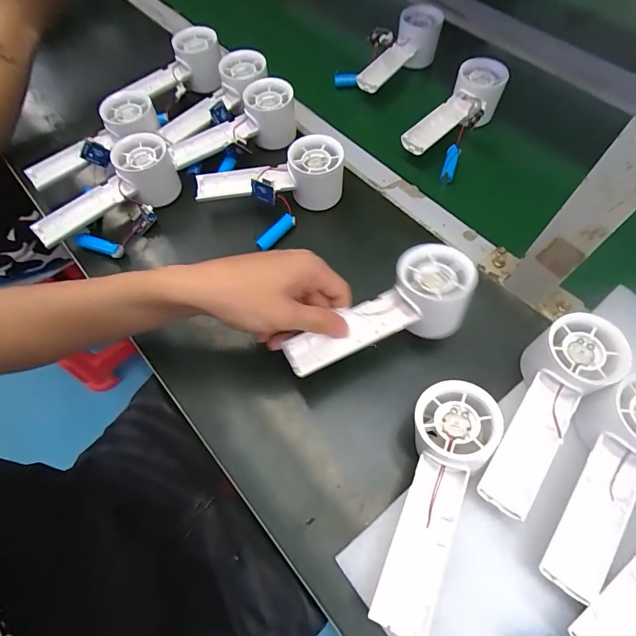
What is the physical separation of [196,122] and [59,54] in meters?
0.356

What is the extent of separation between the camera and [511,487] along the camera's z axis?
0.889 feet

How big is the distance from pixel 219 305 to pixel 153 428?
1.071ft

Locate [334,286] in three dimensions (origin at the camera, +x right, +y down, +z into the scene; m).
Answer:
(0.013, -0.025, 0.301)

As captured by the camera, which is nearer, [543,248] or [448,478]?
[448,478]

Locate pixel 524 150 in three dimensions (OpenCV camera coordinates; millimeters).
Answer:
(276, -224, 521)

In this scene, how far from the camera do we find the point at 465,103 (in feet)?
1.539

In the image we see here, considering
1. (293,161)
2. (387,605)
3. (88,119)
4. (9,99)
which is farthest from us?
(88,119)

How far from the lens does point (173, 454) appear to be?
0.481 meters

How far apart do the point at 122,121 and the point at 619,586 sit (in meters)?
0.605

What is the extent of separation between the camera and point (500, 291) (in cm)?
38.6

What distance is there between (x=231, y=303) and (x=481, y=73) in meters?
0.445

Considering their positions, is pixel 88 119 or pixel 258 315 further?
pixel 88 119

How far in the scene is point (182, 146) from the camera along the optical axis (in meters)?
0.457

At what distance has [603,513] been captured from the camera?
0.264 meters

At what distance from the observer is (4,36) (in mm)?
460

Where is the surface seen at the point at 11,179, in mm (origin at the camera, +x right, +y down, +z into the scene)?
(-521, -235, 663)

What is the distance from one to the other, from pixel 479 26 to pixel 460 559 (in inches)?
27.14

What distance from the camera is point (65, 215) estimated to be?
0.406 m

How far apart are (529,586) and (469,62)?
54.0 centimetres

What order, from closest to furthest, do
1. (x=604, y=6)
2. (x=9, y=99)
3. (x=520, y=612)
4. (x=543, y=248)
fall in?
1. (x=520, y=612)
2. (x=543, y=248)
3. (x=9, y=99)
4. (x=604, y=6)

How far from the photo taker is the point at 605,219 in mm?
277
